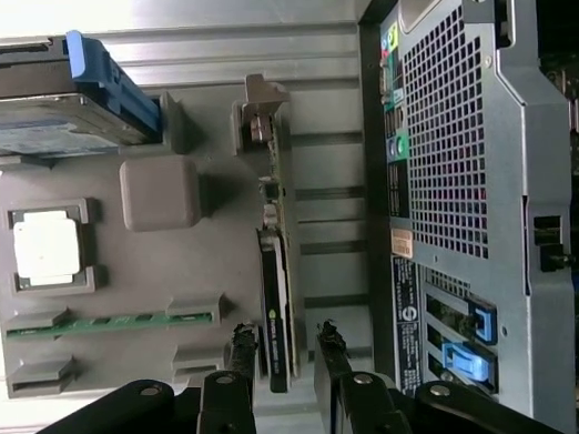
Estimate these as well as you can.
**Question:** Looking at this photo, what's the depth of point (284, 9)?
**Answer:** 31.2 cm

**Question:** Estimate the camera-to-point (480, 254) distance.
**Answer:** 19.0 cm

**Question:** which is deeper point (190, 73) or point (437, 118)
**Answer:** point (190, 73)

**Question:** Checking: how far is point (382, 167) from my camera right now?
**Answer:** 30.4 cm

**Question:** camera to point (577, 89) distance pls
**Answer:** 30.9 cm

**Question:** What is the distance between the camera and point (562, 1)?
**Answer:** 30.8 cm

